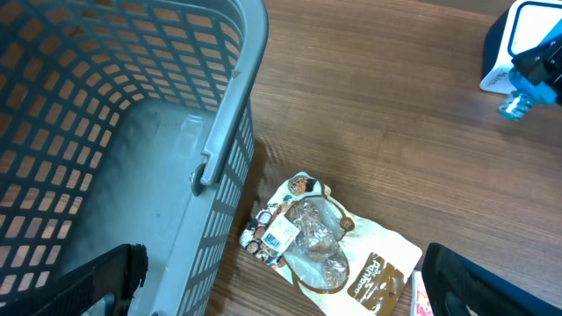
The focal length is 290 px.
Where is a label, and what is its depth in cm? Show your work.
Location: (282, 232)
Edge pixels: (270, 246), (290, 222)
Size in pixels = sqrt((290 - 270)^2 + (246 - 222)^2) = 31 px
Physical size: about 4.7 cm
Depth = focal length * physical size / size in pixels = 290 * 4.7 / 31 = 44.0 cm
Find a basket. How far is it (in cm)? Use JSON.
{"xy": [127, 73], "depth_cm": 41.4}
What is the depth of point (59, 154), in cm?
38.2
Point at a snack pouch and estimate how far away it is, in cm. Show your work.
Location: (346, 260)
Edge pixels: (264, 209), (398, 297)
Size in pixels = sqrt((398 - 264)^2 + (297 - 209)^2) = 160 px
Physical size: about 22.5 cm
Depth = focal length * physical size / size in pixels = 290 * 22.5 / 160 = 40.8 cm
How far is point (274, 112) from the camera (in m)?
0.500
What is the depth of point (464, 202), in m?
0.438
